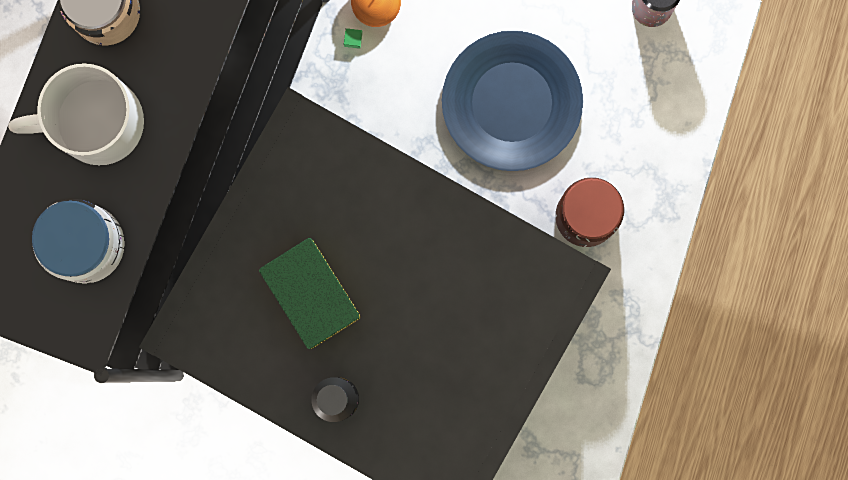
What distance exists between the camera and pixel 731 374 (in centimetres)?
362.5

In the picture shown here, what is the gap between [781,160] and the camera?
3.644 meters

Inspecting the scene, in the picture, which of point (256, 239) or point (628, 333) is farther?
point (628, 333)

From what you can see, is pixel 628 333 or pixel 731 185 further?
pixel 731 185

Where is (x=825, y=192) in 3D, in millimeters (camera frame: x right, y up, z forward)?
(636, 75, 3640)

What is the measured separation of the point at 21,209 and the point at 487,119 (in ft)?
2.660

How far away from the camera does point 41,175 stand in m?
2.284

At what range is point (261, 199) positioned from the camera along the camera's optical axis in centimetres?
240.3

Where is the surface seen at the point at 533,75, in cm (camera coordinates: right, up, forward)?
(14.0, 21.0, 292.6)

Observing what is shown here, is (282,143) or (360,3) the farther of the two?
(360,3)

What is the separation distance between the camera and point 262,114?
9.591ft

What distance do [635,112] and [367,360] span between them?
0.690 m

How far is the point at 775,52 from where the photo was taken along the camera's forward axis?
3.654 m

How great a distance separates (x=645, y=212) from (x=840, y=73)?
0.857m

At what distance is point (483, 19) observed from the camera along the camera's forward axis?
2935 millimetres

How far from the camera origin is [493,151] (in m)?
2.913

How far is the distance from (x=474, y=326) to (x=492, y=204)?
0.129 metres
